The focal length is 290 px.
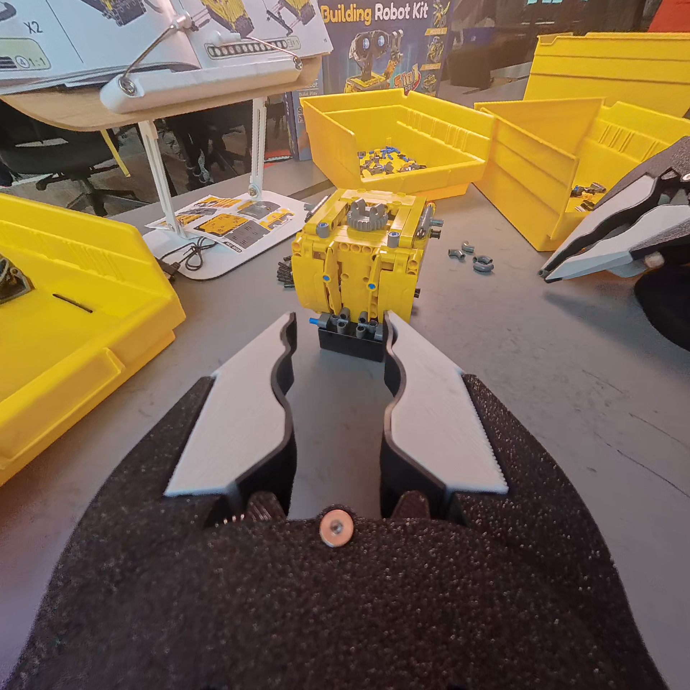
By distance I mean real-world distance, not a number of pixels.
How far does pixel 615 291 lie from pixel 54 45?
0.514m

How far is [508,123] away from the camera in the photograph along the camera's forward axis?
14.78 inches

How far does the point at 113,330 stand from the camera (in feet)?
0.667

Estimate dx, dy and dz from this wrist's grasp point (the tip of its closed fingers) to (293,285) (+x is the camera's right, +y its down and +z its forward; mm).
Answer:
(-57, -51, 167)

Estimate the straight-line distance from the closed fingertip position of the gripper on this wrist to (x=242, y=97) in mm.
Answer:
308

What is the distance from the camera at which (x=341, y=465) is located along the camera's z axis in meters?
0.191

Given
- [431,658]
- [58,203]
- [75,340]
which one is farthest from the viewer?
[58,203]

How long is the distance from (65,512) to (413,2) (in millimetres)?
813

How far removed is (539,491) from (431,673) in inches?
1.61

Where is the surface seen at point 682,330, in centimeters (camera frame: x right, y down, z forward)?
(28.8, -1.2, 24.7)

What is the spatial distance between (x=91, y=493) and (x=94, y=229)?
18.8cm

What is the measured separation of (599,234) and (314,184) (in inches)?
16.78

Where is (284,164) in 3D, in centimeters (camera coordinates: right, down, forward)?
(-12.4, -37.3, 59.7)

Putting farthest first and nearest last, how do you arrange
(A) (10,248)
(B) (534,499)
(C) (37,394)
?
(A) (10,248) > (C) (37,394) > (B) (534,499)

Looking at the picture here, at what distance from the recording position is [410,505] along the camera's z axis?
0.194 ft

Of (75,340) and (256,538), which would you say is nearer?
(256,538)

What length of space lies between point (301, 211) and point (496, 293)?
30.3cm

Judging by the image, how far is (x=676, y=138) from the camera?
37.5 cm

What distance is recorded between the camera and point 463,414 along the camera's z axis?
0.080m

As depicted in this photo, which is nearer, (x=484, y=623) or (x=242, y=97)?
(x=484, y=623)

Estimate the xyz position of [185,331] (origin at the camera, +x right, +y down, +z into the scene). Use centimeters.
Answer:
(-15.3, -1.3, 27.8)

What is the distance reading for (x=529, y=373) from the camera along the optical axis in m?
0.236

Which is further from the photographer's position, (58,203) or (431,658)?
(58,203)

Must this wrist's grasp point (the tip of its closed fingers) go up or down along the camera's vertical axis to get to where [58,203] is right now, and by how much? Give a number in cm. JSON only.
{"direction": "up", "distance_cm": 82.9}

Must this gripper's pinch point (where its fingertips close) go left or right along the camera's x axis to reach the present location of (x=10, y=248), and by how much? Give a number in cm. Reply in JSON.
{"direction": "left", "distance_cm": 33.5}

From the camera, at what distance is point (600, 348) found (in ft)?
0.828

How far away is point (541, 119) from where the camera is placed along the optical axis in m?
0.476
